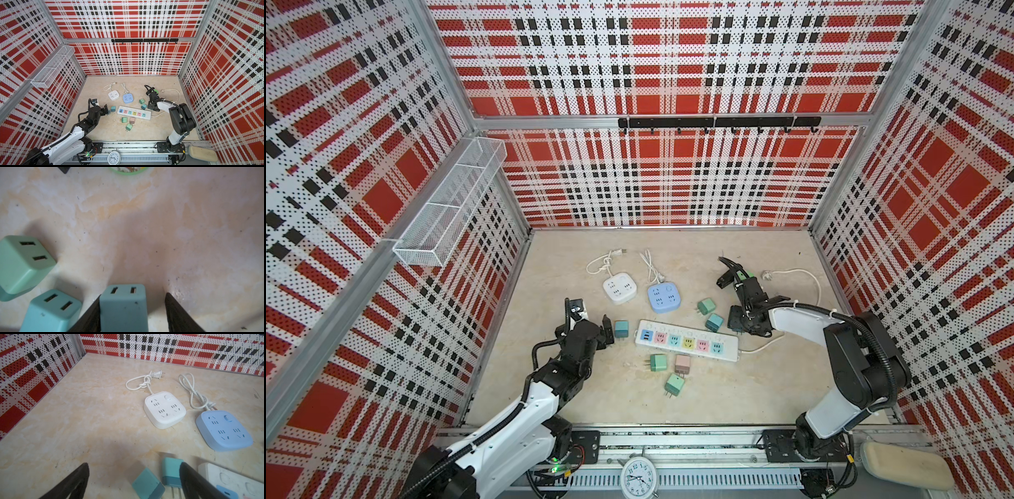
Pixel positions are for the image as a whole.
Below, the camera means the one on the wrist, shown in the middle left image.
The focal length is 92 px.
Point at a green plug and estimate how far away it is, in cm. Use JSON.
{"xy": [24, 261], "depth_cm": 8.1}
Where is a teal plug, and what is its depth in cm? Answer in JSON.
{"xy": [52, 309], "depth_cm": 8.6}
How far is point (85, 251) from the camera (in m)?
0.101
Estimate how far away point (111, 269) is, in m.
0.100
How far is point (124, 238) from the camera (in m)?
0.096
